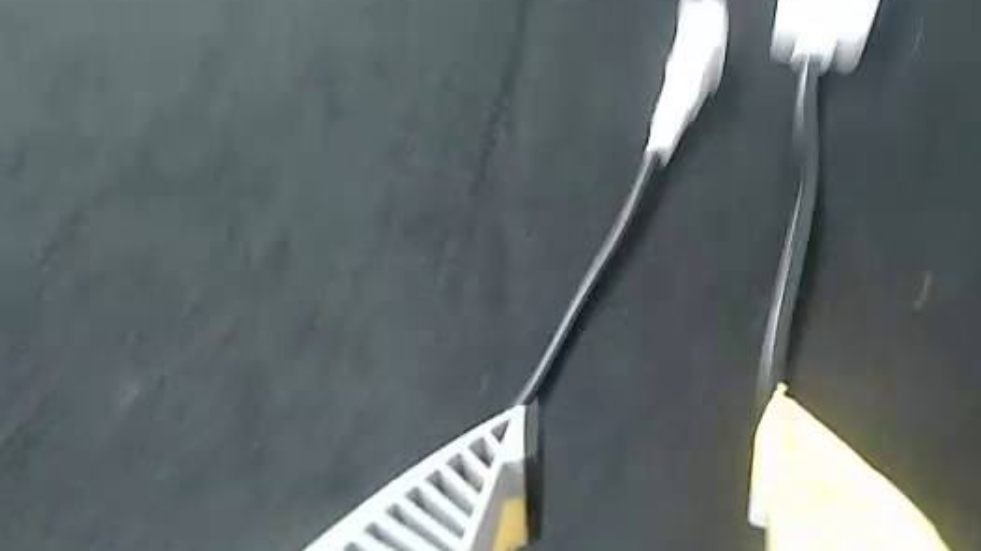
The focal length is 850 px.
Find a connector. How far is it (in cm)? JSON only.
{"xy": [696, 62], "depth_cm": 24.7}
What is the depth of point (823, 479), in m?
0.109
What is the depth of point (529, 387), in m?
0.208
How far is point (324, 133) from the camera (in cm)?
26.0
